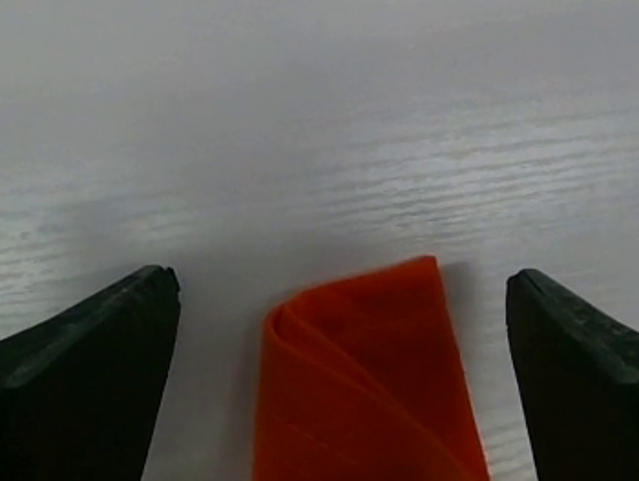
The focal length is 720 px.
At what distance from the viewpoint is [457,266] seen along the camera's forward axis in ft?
0.487

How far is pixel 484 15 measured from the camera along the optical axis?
145 millimetres

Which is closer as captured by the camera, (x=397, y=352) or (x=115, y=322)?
(x=115, y=322)

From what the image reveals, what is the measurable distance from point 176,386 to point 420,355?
4.9 centimetres

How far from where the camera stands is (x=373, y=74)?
14.3cm

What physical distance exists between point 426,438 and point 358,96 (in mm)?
70

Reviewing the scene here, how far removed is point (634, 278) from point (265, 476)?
3.48 inches

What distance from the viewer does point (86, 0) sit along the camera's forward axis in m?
0.136

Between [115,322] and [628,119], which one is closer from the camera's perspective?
[115,322]

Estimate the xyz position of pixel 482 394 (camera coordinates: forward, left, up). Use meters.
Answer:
(0.151, -0.035, -0.032)

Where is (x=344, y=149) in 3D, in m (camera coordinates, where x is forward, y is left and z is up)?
(0.144, -0.005, 0.019)

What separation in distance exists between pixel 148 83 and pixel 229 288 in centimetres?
4.3

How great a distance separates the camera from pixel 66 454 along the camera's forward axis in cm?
10.3

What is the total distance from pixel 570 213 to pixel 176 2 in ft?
0.301

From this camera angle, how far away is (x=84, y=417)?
0.109 meters

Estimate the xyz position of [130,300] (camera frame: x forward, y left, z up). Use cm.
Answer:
(12.8, 3.3, -1.0)

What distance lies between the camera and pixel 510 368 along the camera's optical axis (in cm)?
15.1

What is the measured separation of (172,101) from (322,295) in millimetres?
48

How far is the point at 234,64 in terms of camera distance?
0.140 meters

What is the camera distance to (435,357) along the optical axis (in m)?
0.148
